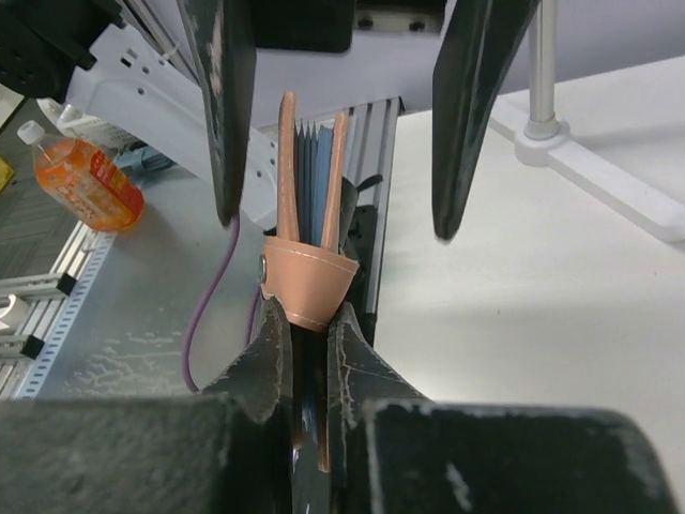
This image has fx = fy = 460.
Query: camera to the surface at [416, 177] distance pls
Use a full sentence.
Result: The camera's distance to the surface at [416, 177] comes out to 23.2 inches.
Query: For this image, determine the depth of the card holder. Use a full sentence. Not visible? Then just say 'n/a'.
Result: The estimated depth of the card holder from the camera is 4.7 inches.
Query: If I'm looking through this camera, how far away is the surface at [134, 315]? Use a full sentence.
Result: Measured from the camera, the surface at [134, 315] is 24.6 inches away.
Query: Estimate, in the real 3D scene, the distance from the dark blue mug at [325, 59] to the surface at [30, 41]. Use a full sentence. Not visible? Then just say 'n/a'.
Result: n/a
